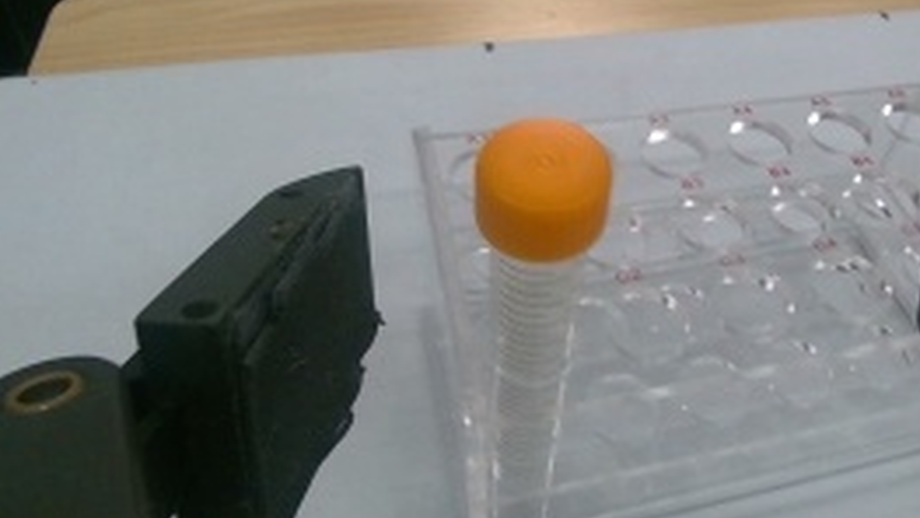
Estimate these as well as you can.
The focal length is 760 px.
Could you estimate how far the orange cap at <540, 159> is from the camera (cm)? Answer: 11
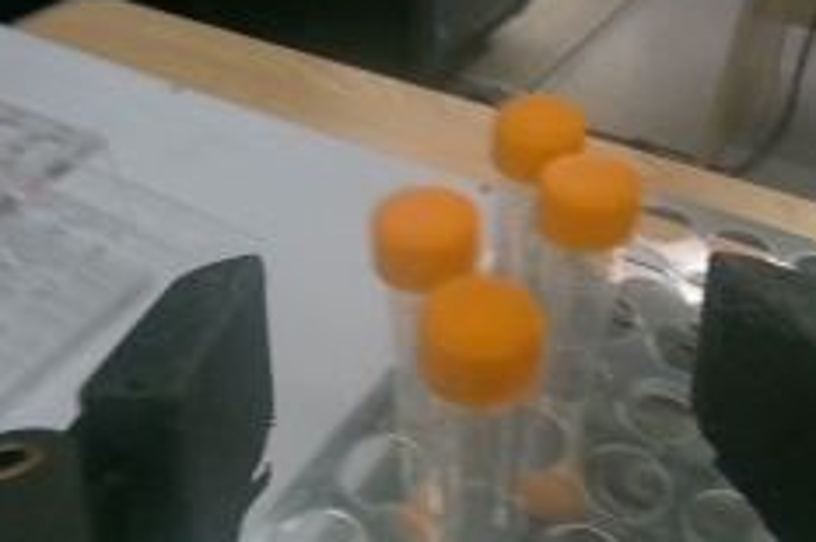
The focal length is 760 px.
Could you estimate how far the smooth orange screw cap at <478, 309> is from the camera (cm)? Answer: 13
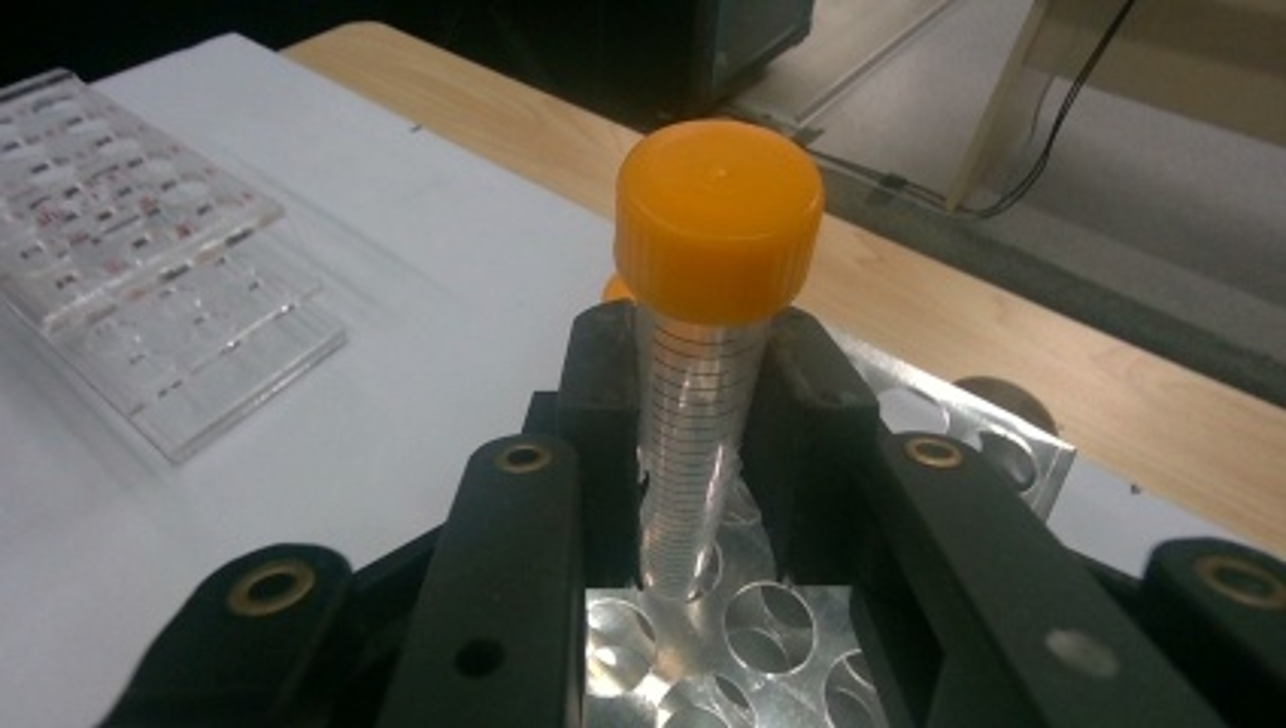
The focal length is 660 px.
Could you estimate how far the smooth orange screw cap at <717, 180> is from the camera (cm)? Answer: 6
